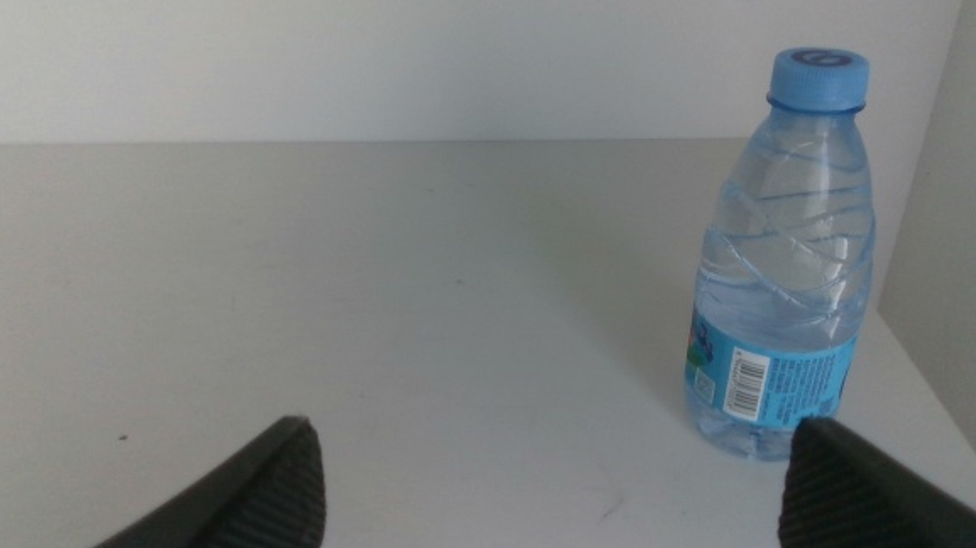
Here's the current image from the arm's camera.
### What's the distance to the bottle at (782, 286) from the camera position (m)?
The camera sees the bottle at (782, 286) at a depth of 0.27 meters.

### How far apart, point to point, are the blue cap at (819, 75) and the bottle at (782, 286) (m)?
Measured in 3D, the distance from the blue cap at (819, 75) to the bottle at (782, 286) is 0.07 meters.

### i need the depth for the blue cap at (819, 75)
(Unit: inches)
The blue cap at (819, 75) lies at roughly 10 inches from the camera.

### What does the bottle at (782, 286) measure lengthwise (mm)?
Measured end to end, the bottle at (782, 286) is approximately 163 millimeters.

